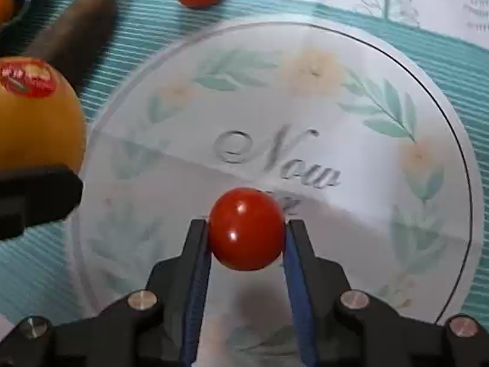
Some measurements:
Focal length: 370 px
(1) What gripper opening do I need for the small red tomato? Tell me briefly.
Solution: Looks like 1 inch.
(2) How far back from the lens is the small red tomato? Answer in a sentence.
Solution: It's 4 inches away.
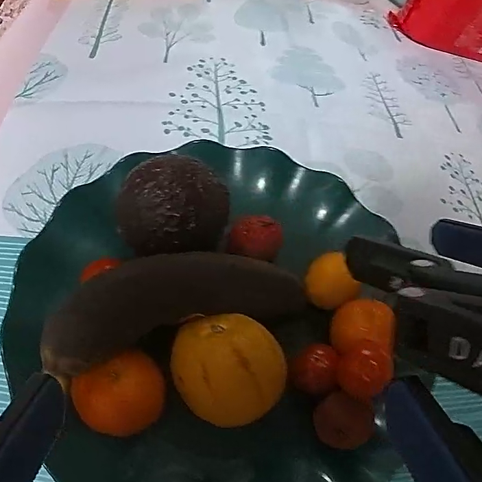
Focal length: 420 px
(3) What gripper opening do I need for the big yellow-orange citrus? Tell me briefly.
Solution: Looks like 2 inches.
(4) How far back from the lens is the big yellow-orange citrus? Answer in a sentence.
Solution: It's 7 inches away.
